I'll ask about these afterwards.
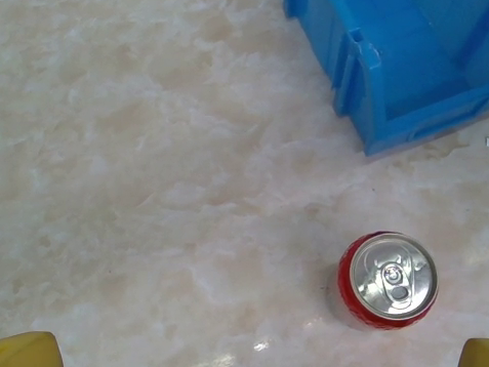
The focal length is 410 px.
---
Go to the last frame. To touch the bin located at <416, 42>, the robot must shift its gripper 17 centimetres right, 4 centimetres up and 40 centimetres forward.
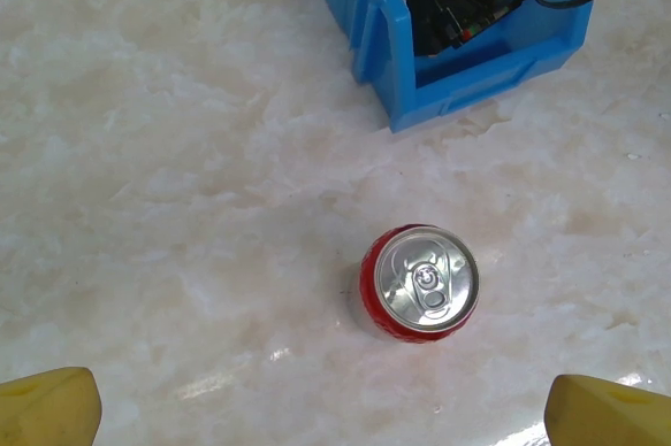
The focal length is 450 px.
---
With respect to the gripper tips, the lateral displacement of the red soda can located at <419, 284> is 5 centimetres right.
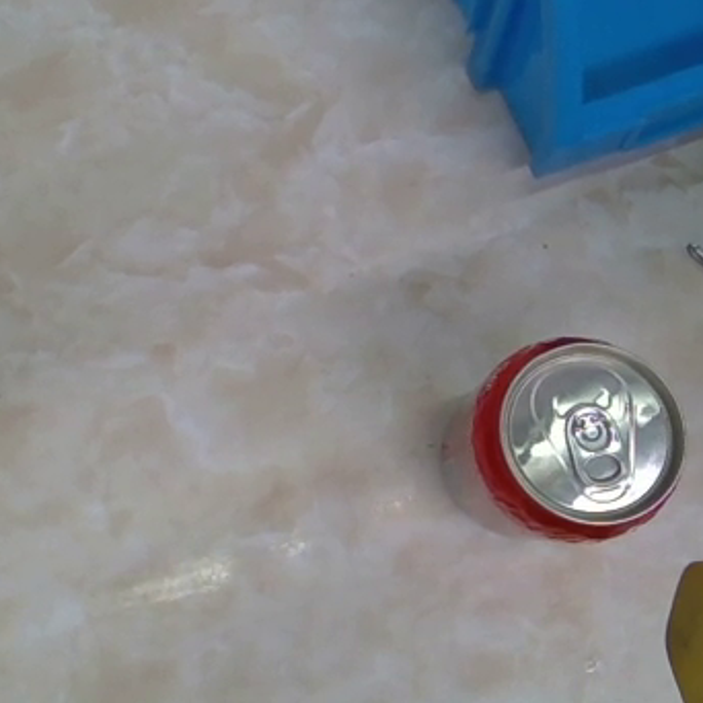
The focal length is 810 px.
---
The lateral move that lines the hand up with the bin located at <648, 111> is 16 centimetres right.
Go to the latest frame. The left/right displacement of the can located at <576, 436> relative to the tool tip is 9 centimetres right.
